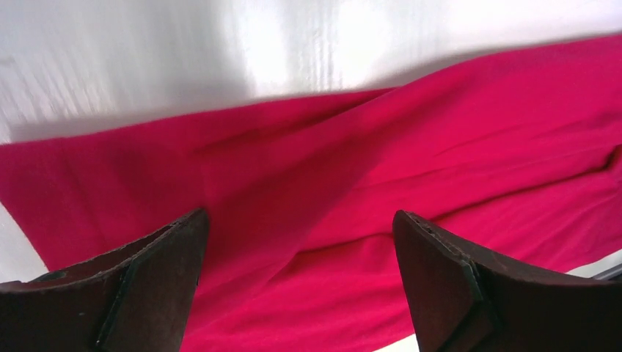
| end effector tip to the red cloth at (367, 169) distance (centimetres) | 4.6 |
